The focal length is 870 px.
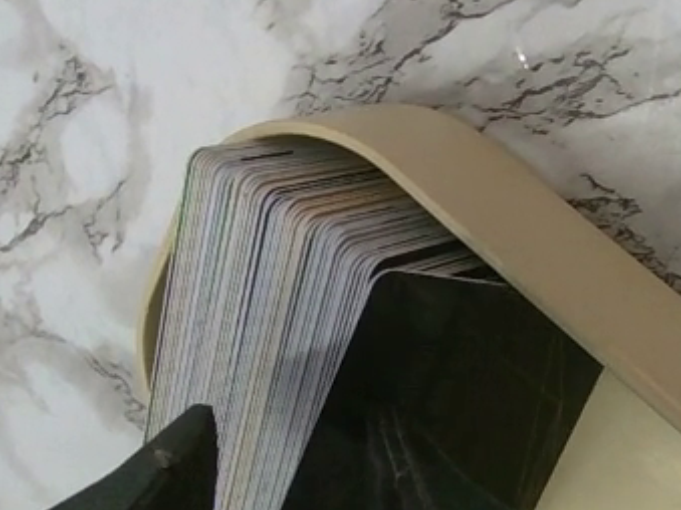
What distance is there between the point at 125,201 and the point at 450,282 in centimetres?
14.4

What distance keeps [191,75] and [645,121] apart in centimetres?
11.7

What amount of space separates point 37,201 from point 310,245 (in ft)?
0.56

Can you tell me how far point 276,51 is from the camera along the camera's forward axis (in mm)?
211

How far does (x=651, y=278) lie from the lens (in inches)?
6.21

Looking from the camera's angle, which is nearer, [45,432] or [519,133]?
[519,133]

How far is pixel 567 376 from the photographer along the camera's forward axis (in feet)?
0.56

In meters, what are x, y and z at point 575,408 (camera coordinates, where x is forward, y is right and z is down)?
(0.180, 0.049, 0.032)

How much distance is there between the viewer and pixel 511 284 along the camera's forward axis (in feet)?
0.44

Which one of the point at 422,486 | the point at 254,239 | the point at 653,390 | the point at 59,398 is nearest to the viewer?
the point at 422,486

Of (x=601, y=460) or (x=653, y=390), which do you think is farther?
(x=601, y=460)

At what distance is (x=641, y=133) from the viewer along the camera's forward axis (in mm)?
166

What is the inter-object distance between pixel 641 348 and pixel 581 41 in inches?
2.52

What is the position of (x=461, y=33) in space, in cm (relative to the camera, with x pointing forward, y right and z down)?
(18.2, 2.5, -4.5)

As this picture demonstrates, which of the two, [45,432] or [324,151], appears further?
[45,432]

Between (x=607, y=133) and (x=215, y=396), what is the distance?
0.297 ft

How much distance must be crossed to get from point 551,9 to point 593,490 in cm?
10.1

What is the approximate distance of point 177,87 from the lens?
233mm

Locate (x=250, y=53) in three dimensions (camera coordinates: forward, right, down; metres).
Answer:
(0.216, -0.022, -0.049)

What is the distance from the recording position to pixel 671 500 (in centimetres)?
17.7

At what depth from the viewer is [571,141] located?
17.5 centimetres

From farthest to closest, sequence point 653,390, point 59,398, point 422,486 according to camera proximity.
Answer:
point 59,398 > point 653,390 > point 422,486

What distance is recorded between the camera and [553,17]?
17.0cm
